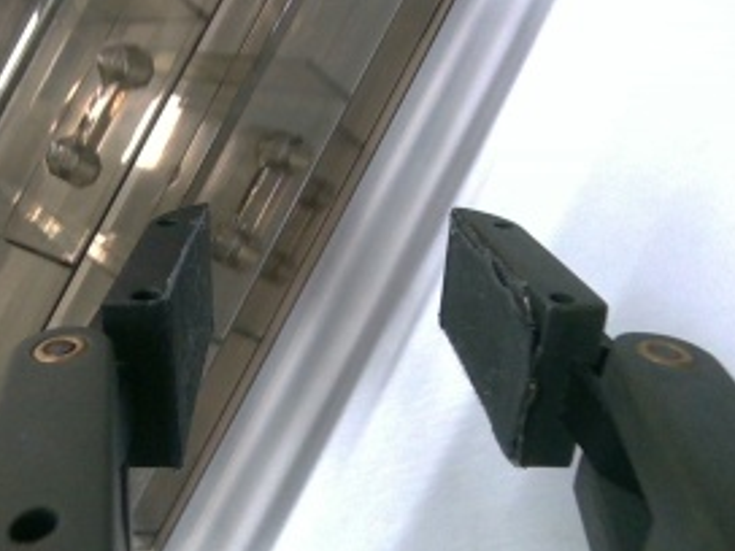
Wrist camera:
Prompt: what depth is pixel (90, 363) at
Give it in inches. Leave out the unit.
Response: 3

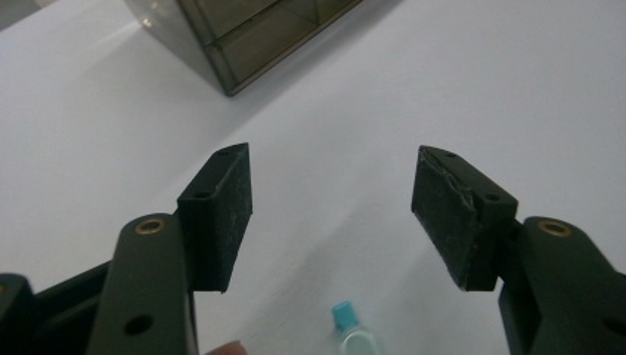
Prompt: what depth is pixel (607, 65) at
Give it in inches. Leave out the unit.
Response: 7

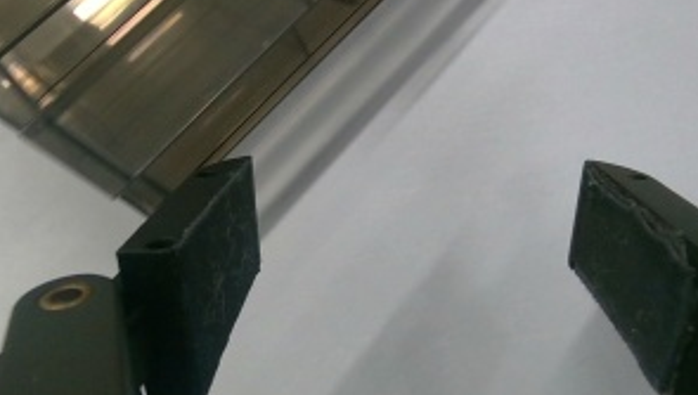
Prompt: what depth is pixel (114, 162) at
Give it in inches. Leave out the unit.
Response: 6

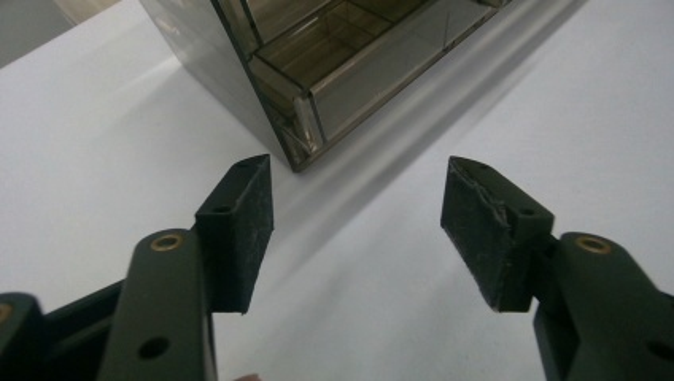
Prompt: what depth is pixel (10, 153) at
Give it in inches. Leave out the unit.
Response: 9

